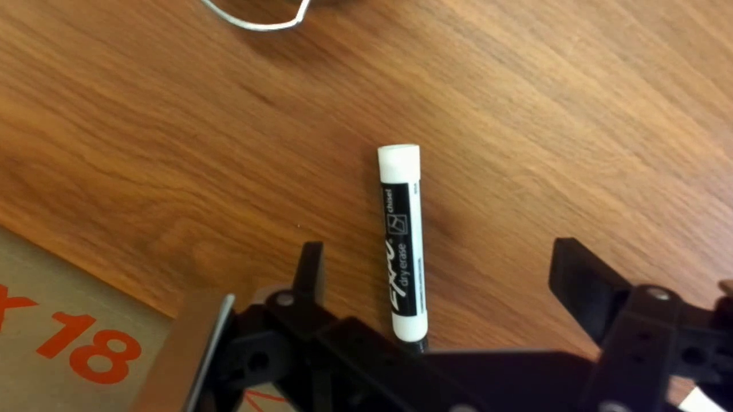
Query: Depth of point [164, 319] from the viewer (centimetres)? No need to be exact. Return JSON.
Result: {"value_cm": 21}
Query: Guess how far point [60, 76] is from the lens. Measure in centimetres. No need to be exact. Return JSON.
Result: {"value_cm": 19}
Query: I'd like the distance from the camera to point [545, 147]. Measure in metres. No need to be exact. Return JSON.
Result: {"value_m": 0.20}
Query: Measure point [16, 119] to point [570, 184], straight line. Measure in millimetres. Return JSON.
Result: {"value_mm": 260}
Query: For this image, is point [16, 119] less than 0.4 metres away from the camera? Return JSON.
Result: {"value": true}
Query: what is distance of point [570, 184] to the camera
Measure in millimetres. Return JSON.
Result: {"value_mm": 208}
